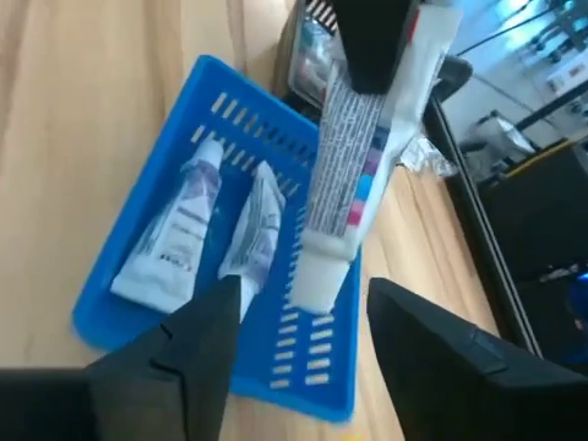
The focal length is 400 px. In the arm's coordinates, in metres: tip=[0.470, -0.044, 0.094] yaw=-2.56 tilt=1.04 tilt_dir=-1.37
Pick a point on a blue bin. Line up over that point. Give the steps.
Blue bin: at (252, 123)
Where the gripper would land: (174, 365)
Offset right in the image ~ 0.012 m
Offset up in the image ~ 0.128 m
Image right, in the arm's axes = (cos(yaw), sin(yaw)) = (cos(-2.56), sin(-2.56)) = (-0.836, -0.549)
Image up, in the arm's axes = (-sin(yaw), cos(yaw)) = (0.549, -0.836)
Move = offset right * image right + offset up * image up = 0.012 * (-0.836, -0.549) + 0.128 * (0.549, -0.836) = (0.060, -0.114) m
New position = tip + move = (0.470, -0.044) + (0.060, -0.114) = (0.530, -0.158) m
Length of the move = sqrt(0.060**2 + (-0.114)**2) = 0.129 m
Already lined up (within 0.02 m)? 0.129 >= 0.02, so no
